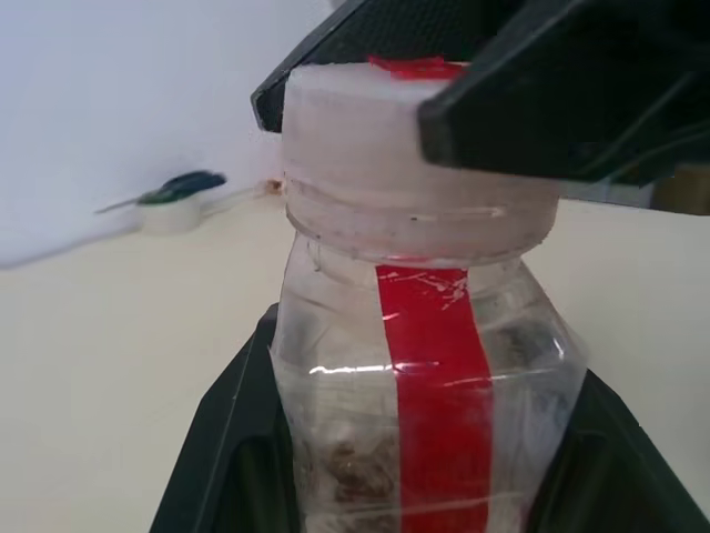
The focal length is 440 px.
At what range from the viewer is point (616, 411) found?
63 millimetres

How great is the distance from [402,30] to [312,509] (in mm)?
76

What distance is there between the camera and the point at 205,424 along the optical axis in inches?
2.43

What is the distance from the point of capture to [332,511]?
6.3cm

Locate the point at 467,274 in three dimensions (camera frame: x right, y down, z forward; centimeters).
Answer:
(1.5, 0.1, 6.0)

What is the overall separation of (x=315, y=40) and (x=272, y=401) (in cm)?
5.6

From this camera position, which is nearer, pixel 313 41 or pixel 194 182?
pixel 313 41

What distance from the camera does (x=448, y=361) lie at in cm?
5.7

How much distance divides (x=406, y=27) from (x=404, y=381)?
5.6 cm

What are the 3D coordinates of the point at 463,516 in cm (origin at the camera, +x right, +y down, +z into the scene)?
(1.5, 3.5, 6.2)

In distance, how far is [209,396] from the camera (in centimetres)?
6.6

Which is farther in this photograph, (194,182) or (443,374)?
(194,182)

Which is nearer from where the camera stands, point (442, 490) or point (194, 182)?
point (442, 490)

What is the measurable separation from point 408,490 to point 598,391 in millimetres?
32

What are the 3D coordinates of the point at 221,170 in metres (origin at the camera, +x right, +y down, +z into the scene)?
(-0.230, -0.172, 0.751)

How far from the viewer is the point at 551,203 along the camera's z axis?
6.0 cm

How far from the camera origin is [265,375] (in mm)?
67

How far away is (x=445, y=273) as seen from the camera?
5.9 centimetres

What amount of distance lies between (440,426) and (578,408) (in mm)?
21

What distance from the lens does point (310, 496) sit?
64mm

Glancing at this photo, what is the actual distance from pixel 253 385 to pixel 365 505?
0.078 feet
